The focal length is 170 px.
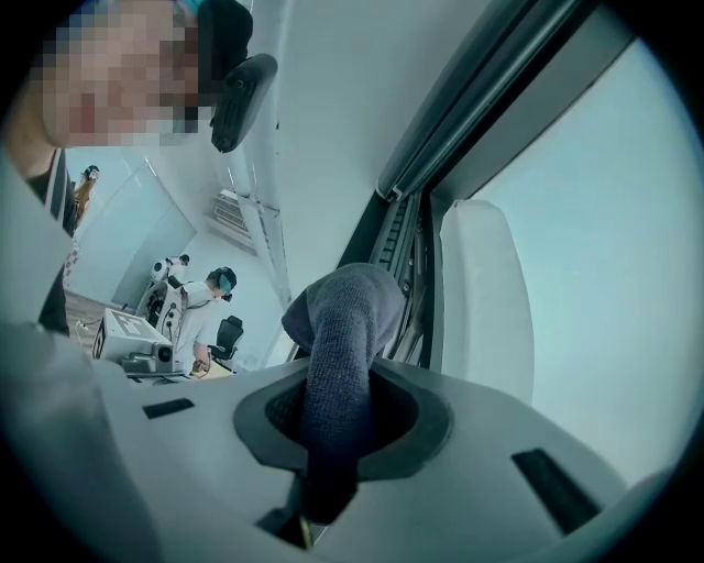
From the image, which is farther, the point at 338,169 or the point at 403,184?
the point at 338,169

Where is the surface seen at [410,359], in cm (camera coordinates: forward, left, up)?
(15.2, -6.0, -8.3)

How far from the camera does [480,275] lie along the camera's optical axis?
0.155 m

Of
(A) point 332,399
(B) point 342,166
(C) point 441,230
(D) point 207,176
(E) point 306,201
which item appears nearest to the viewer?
(A) point 332,399

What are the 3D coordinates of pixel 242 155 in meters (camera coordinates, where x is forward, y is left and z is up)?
(0.608, 0.517, 0.576)

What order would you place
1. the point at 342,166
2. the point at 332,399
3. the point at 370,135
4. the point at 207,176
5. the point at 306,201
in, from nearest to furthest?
the point at 332,399
the point at 370,135
the point at 342,166
the point at 306,201
the point at 207,176

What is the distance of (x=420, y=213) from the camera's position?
0.217m

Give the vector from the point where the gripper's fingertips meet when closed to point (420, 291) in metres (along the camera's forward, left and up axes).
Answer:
(0.072, -0.086, 0.035)

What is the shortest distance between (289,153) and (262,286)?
3.398 metres

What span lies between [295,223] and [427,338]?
55.3cm

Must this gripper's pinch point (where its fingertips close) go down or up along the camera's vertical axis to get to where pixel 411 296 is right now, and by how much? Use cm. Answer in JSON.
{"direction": "up", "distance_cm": 3.0}

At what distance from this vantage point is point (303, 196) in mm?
439

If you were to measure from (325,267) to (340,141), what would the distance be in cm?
57.5

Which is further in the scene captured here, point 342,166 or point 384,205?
point 342,166

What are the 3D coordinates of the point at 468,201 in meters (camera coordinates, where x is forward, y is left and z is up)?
(0.189, -0.159, 0.101)

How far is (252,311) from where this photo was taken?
2983mm

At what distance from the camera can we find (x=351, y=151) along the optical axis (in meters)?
0.287

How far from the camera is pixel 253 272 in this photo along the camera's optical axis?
329.9 centimetres

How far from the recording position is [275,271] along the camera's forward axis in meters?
1.853

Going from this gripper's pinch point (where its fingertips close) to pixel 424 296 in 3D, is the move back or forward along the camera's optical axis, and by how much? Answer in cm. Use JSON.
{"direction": "forward", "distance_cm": 6.8}

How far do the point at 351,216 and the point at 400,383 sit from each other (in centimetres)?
43.9

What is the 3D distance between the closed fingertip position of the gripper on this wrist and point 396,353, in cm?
7.3

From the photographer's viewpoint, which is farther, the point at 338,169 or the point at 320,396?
the point at 338,169

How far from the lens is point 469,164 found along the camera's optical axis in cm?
15.2

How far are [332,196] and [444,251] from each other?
0.328 meters

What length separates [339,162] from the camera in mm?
317

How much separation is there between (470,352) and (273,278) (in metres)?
2.279
